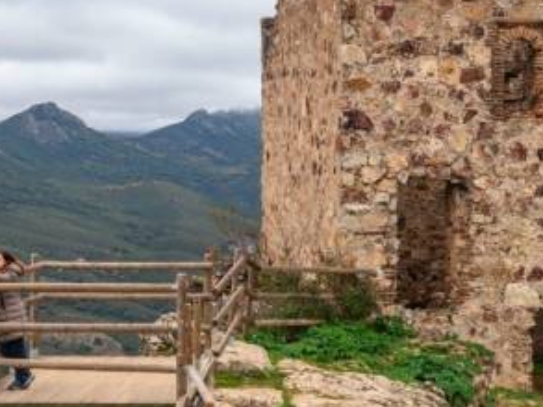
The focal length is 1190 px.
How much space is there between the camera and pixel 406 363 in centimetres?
1315

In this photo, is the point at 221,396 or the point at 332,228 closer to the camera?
the point at 221,396

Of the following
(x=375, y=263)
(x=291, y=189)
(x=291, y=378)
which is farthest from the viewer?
(x=291, y=189)

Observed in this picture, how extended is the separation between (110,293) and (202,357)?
101 centimetres

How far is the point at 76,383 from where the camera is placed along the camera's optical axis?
11.1 metres

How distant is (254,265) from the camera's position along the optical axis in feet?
48.6

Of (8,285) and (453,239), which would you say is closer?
(8,285)

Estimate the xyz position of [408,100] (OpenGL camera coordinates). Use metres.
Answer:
(1.61, 1.21, -14.37)

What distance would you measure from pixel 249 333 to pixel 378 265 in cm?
178

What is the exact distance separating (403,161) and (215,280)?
8.62 ft

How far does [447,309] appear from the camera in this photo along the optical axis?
1469cm

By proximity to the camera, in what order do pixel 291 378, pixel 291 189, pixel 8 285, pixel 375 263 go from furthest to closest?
pixel 291 189 → pixel 375 263 → pixel 291 378 → pixel 8 285

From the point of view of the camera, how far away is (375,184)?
14341 mm

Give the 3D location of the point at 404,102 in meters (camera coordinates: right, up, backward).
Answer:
(1.57, 1.18, -14.36)

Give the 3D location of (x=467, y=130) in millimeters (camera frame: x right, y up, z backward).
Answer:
(2331, 863, -14540)

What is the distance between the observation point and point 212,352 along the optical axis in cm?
1077

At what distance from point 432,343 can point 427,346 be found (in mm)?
217

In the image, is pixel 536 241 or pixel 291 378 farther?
pixel 536 241

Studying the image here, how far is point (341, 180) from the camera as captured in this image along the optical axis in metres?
14.3

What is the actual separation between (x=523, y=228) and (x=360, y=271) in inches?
84.0

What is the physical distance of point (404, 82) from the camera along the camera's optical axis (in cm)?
1435

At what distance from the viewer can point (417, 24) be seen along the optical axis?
47.1 feet

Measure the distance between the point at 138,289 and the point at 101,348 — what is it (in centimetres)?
5396
